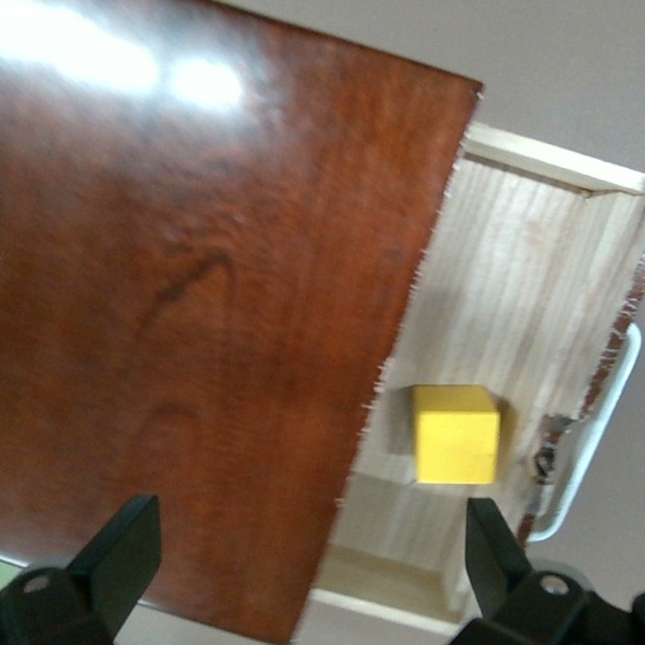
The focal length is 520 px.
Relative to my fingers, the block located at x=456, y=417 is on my right.
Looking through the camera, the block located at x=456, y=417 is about 32 cm away.
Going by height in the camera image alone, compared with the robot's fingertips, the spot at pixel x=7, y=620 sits lower.
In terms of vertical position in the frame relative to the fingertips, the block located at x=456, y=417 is further up.
